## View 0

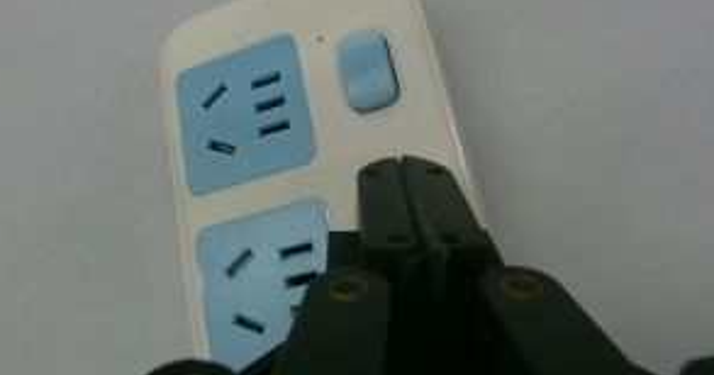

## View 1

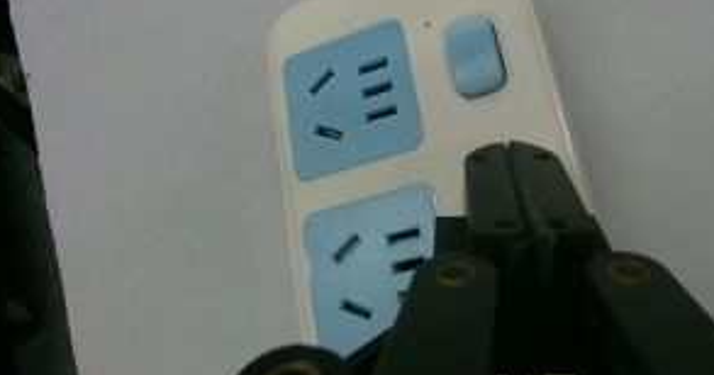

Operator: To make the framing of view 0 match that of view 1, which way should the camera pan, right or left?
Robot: Left
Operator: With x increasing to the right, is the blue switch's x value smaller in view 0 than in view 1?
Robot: Yes
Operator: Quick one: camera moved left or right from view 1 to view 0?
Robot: Right
